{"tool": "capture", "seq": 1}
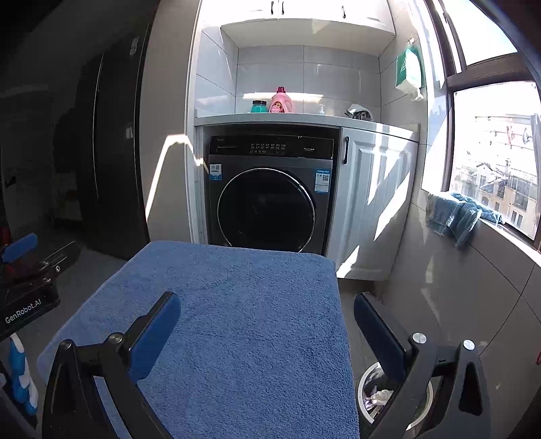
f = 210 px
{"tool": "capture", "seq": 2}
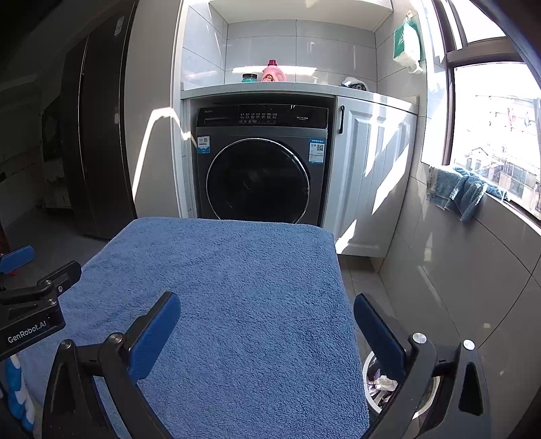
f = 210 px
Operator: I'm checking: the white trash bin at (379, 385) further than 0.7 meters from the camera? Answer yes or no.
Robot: no
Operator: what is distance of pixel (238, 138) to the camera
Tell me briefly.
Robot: Pixel (238, 138) appears at a camera distance of 0.823 meters.
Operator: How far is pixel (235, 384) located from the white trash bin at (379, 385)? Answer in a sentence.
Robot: The real-world distance between pixel (235, 384) and the white trash bin at (379, 385) is approximately 0.476 meters.
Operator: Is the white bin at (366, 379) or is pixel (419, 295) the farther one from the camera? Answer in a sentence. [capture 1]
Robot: When the white bin at (366, 379) and pixel (419, 295) are compared by camera distance, the farther is pixel (419, 295).
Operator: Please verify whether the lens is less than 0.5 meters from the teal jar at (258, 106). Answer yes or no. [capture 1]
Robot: no
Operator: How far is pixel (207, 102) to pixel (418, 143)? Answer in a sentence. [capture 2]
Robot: Measured in 3D, the distance from pixel (207, 102) to pixel (418, 143) is 1.003 meters.
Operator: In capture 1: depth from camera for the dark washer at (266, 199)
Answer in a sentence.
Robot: The estimated depth of the dark washer at (266, 199) from the camera is 0.954 meters.
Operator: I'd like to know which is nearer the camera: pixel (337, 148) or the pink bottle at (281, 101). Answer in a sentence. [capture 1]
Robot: Checking pixel (337, 148) against the pink bottle at (281, 101), the one with less depth is pixel (337, 148).
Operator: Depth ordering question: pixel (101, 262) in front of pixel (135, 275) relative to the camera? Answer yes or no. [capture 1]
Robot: no
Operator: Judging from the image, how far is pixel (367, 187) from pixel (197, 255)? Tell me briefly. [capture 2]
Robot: As the crow flies, pixel (367, 187) to pixel (197, 255) is 0.811 meters.
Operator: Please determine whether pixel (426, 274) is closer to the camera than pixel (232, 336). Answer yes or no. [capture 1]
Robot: no
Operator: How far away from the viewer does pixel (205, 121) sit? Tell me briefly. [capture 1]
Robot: Looking through the camera, pixel (205, 121) is about 0.892 meters away.
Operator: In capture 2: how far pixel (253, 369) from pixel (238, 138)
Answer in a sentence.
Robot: A string stretched from pixel (253, 369) to pixel (238, 138) would measure 0.845 meters.
